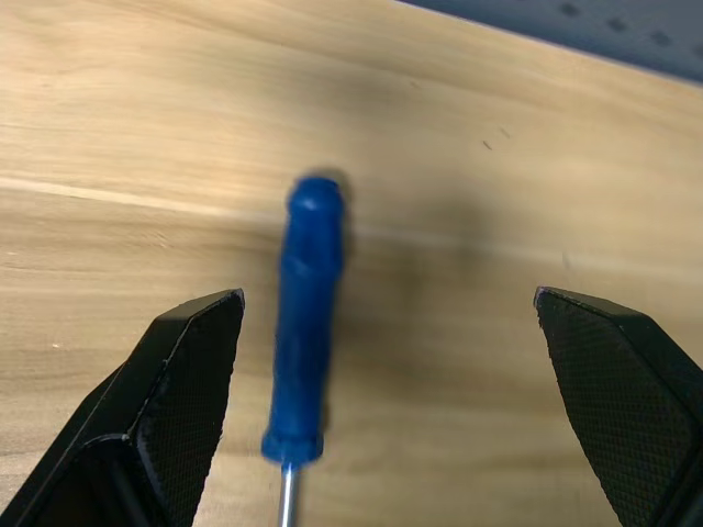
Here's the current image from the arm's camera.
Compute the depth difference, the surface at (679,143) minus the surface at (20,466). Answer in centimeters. The gap is 9.0 cm.
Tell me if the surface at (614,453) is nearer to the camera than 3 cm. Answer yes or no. no
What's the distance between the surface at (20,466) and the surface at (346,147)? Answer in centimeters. That's roughly 14.6 cm.
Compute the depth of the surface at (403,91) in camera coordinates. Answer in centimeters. Somewhere near 17.9 cm.
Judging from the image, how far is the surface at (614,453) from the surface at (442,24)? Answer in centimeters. The distance is about 18.1 cm.
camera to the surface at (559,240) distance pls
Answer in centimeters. Its depth is about 18.2 cm.
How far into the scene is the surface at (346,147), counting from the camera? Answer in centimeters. 16.7 cm or so.
